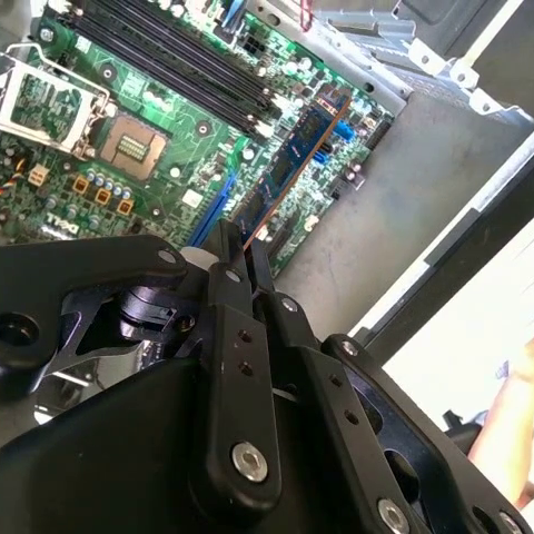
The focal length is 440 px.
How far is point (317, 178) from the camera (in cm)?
34.2
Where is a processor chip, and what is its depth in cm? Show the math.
Location: (134, 147)
Opposite edges: (108, 133), (157, 160)
Size in pixels = √((157 - 108)² + (160 - 133)²) = 56 px
Physical size ≈ 3.9 cm
Distance = focal length · physical size / size in pixels = 440 · 3.9 / 56 = 30.6 cm
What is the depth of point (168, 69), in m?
0.294
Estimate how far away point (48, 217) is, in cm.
34.9
